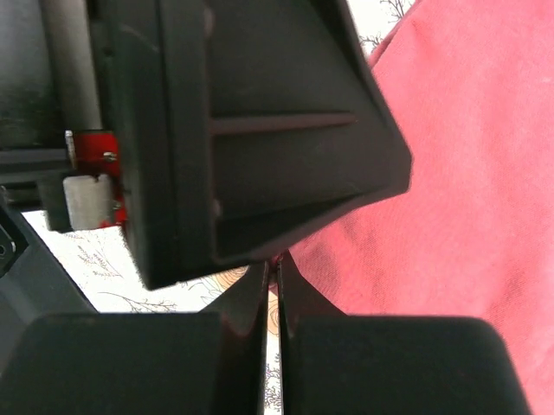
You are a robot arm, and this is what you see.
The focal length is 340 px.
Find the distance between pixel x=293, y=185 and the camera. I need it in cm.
Looks like 7.5cm.
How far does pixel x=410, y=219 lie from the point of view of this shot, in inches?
7.1in or so.
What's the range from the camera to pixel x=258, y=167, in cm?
Its depth is about 6.7cm.
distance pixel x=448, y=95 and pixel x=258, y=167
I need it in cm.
14.0cm
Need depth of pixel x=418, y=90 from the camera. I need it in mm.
168mm, roughly.
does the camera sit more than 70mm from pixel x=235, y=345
no
